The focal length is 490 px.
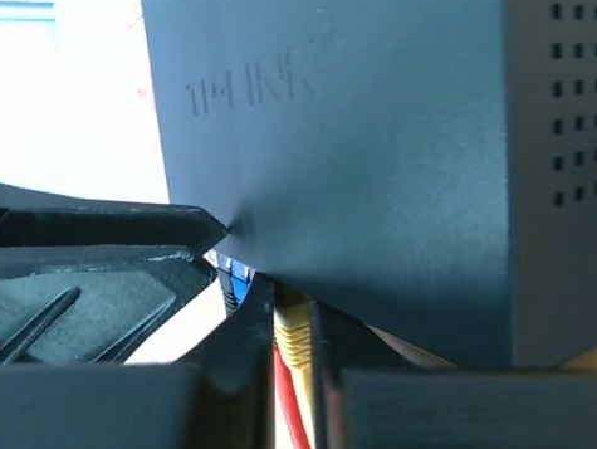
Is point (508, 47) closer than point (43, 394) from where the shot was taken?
No

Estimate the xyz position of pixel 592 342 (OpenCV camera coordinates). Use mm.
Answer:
(46, 18, 75)

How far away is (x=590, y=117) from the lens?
0.067m

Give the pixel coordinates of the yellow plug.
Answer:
(292, 342)

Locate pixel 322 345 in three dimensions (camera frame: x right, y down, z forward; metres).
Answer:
(0.004, 0.021, 0.085)

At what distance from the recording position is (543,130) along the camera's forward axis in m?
0.061

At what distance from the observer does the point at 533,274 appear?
0.210ft

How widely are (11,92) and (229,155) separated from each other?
616 millimetres

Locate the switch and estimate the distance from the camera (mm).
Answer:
[382,126], 77 mm

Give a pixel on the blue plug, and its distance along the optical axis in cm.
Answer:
[235, 277], 16.1 cm

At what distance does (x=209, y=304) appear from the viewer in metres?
0.263

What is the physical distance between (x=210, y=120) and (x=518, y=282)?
103 millimetres

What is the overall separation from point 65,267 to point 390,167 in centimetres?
8.8

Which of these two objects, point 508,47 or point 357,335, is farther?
point 357,335

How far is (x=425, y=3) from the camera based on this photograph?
0.209 feet

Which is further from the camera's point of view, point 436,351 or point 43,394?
point 436,351

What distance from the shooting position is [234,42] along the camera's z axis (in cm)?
11.7

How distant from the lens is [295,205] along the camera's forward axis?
10.7 centimetres

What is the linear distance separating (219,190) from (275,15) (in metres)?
0.062

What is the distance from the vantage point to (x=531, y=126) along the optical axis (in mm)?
60
